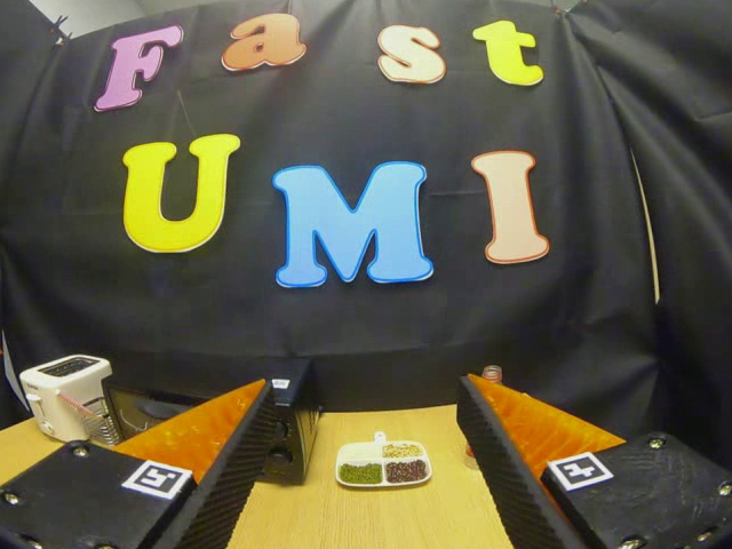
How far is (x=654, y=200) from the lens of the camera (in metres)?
0.677

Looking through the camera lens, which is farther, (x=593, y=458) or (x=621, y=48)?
(x=621, y=48)

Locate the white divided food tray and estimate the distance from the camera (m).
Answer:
(383, 464), 0.538 m

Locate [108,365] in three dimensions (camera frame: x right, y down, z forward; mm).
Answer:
(-528, 234, 601)

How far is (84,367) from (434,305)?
0.762 m

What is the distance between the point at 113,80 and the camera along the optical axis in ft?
2.300

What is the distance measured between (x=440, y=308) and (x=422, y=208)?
0.246 meters

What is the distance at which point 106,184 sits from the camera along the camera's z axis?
0.718 m

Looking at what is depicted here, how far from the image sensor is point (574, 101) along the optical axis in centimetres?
77.5

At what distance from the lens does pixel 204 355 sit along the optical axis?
0.749 metres

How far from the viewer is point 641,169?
700mm

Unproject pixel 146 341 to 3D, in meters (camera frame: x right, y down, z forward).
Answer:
(-0.512, 0.195, 0.742)

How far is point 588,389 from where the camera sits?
764 mm

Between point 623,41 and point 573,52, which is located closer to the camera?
point 623,41

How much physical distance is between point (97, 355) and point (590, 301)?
49.09 inches

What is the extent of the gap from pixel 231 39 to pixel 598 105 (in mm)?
1046

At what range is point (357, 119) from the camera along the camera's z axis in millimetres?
762

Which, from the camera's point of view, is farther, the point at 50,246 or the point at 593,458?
the point at 50,246
